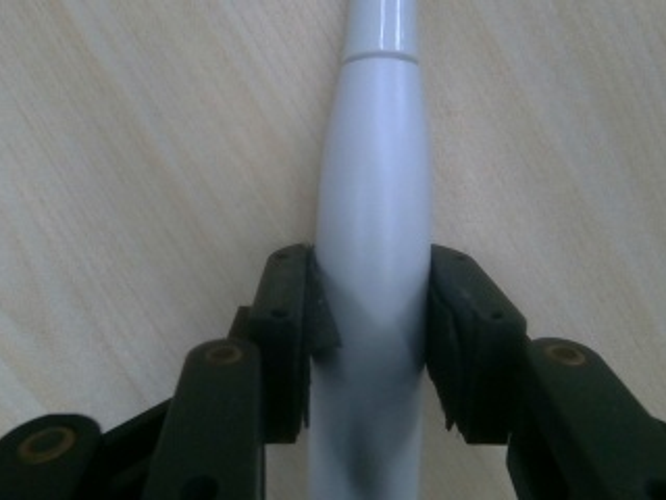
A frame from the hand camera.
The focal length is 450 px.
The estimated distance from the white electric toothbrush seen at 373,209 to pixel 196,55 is 61 mm.
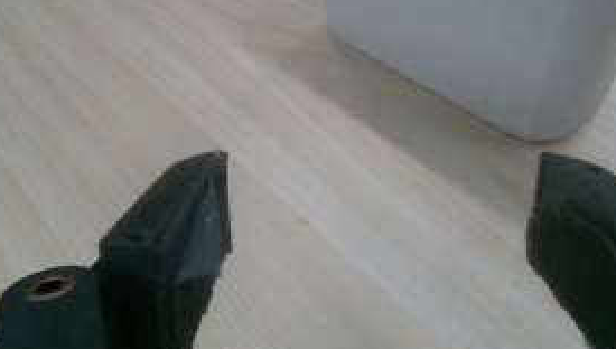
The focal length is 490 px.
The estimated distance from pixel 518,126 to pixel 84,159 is 203 mm.
